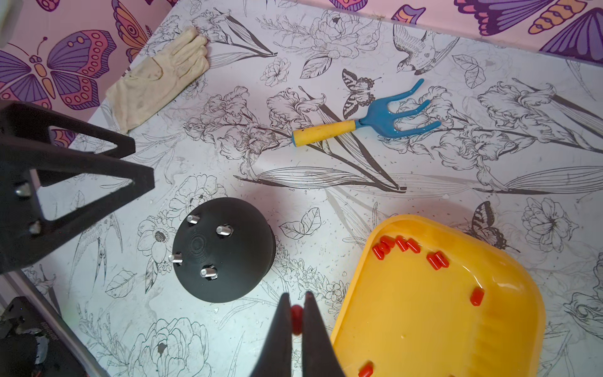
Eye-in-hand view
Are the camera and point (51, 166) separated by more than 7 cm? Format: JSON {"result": true}
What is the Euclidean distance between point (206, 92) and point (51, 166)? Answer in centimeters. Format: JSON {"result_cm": 36.5}
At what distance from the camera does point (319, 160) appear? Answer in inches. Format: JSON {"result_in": 13.7}
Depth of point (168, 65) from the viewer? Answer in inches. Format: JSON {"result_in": 18.3}
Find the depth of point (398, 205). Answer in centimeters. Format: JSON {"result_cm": 30.6}
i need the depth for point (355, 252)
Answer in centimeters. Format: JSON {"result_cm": 29.9}
